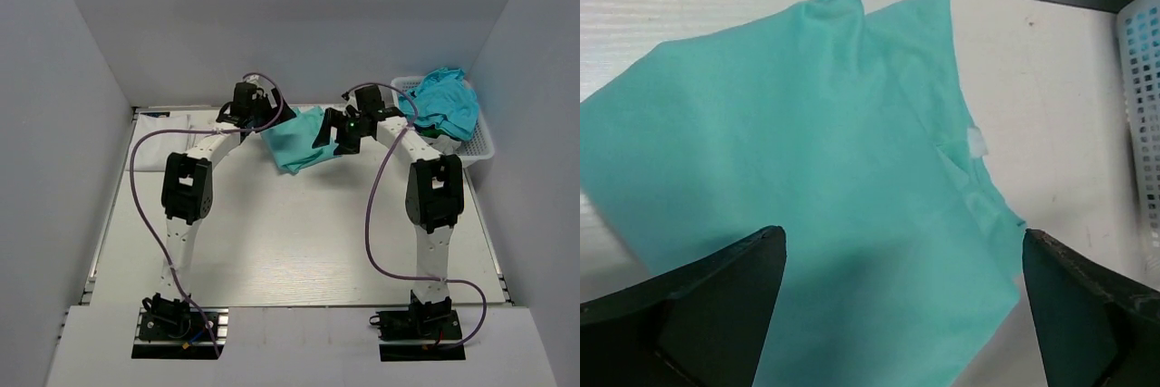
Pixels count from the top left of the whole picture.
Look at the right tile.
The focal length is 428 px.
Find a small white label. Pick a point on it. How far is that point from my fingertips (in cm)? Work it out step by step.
Where the fingertips would meet: at (901, 238), depth ≈ 14.9 cm
Small white label: at (978, 143), depth ≈ 32.6 cm
Ahead = object depth - fingertip depth = 32.6 - 14.9 = 17.7 cm
Right of the fingertips ≈ 5.2 cm
Down from the fingertips ≈ -5.3 cm
Total distance = √(ahead² + right² + down²) = √(17.7² + 5.2² + (-5.3)²) = 19.2 cm
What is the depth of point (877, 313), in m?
0.219
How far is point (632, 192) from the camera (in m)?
0.180
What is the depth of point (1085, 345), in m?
0.092
